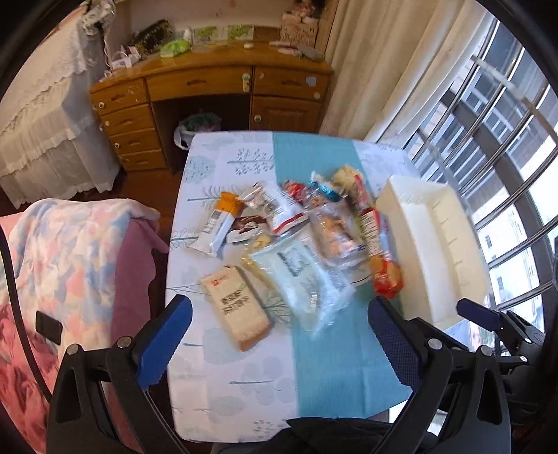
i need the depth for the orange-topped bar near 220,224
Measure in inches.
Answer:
about 14.4in
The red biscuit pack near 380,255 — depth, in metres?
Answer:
about 0.346m
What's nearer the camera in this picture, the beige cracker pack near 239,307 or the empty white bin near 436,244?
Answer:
the beige cracker pack
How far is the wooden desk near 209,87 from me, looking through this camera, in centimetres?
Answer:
about 75.4cm
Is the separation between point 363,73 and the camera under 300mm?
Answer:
nope
